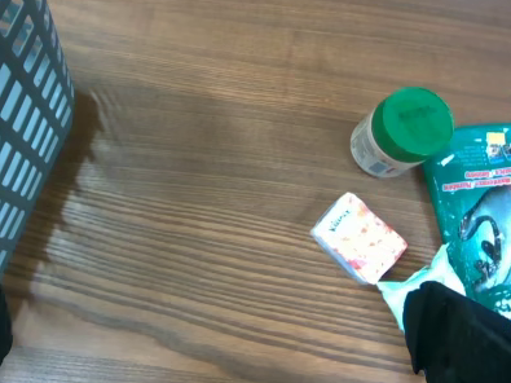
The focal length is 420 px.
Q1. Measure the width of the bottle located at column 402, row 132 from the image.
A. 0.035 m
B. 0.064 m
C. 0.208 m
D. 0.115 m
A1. B

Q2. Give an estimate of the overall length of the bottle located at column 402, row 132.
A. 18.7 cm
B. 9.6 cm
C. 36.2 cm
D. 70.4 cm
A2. B

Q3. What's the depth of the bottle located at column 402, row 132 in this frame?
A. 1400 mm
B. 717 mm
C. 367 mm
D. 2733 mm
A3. C

